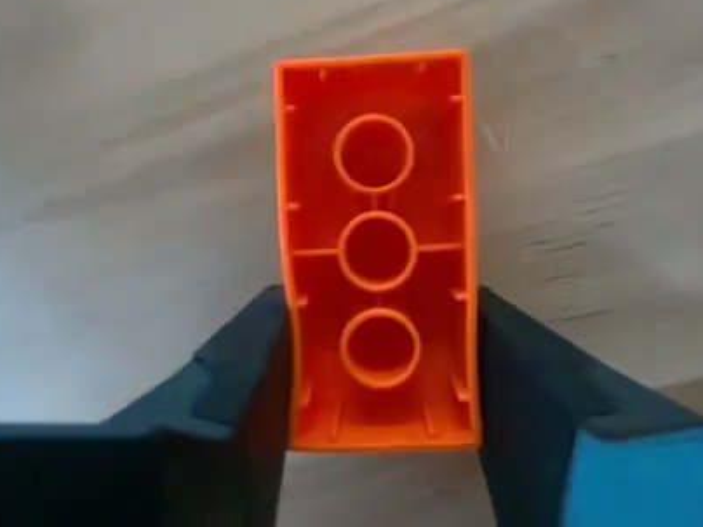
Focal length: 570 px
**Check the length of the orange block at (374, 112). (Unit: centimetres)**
Approx. 6.4 cm.

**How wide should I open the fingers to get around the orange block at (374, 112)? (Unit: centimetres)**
Approx. 3.2 cm.

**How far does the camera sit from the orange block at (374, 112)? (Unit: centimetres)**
Approx. 9.8 cm.

